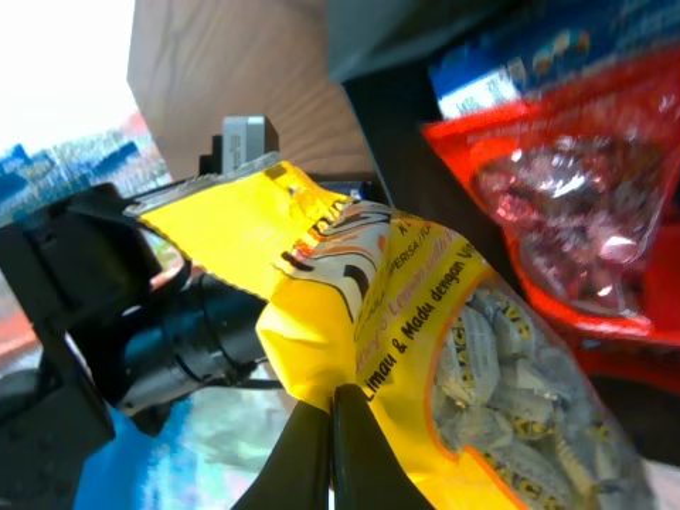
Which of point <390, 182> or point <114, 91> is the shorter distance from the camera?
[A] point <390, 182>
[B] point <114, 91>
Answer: A
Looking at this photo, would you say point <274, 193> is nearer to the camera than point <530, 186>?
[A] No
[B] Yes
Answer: B
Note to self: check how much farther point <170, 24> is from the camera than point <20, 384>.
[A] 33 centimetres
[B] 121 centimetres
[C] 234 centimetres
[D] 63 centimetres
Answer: A
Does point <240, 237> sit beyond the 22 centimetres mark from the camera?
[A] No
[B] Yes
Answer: A
